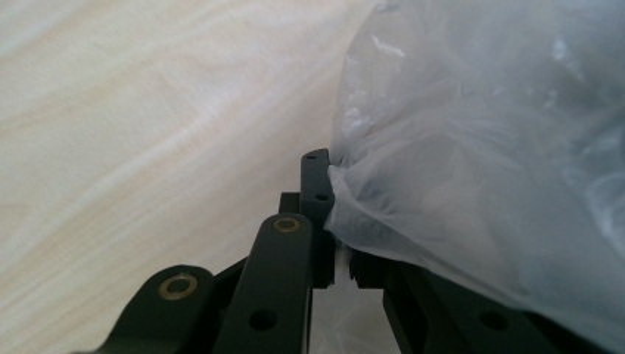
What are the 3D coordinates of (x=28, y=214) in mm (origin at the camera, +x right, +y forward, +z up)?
(-106, 119, -14)

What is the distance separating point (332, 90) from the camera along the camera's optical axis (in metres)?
0.11

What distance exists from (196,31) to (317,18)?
0.147 ft

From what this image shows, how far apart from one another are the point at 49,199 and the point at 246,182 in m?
0.07

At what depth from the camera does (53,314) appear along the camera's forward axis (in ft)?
0.39

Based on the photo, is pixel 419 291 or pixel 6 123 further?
pixel 6 123

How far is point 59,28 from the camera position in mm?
120

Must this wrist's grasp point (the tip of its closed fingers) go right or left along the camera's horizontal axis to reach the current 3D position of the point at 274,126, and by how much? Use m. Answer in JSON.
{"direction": "left", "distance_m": 0.023}

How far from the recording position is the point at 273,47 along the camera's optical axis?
0.12m

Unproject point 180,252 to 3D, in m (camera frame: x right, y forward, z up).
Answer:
(-0.048, 0.116, -0.027)

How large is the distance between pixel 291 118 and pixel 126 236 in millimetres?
74

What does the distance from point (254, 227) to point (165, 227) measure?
33mm

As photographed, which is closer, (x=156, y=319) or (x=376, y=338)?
(x=156, y=319)

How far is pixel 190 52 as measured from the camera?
0.12m

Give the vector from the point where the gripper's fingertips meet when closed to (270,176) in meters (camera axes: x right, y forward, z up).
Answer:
(-0.025, 0.001, 0.008)

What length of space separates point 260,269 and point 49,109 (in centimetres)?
11.5

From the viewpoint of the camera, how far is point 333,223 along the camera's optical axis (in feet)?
0.26

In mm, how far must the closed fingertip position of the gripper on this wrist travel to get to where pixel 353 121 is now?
30

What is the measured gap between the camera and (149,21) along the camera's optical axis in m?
0.12

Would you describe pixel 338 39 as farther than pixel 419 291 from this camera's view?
Yes

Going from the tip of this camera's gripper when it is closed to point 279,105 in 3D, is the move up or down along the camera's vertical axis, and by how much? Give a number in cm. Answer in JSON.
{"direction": "up", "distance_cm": 3.3}

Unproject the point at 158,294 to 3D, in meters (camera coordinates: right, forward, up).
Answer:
(-0.028, 0.057, -0.021)

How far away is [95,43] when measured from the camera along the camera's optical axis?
0.391 feet

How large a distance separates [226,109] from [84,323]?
0.10m

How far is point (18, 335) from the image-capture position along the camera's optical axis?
11.8 cm
